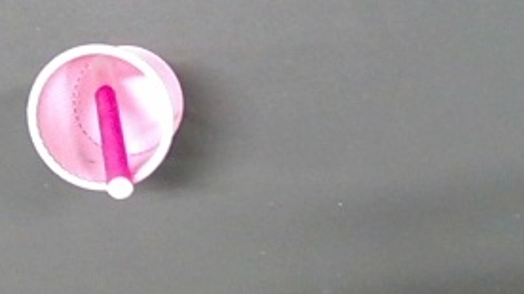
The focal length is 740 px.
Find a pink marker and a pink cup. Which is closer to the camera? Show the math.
Pink marker: at (116, 165), depth ~ 45.2 cm
Pink cup: at (65, 109), depth ~ 50.8 cm
Depths: 45.2 < 50.8
Answer: pink marker
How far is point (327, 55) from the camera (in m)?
0.535
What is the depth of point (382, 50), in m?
0.533
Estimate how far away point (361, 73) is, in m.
0.538
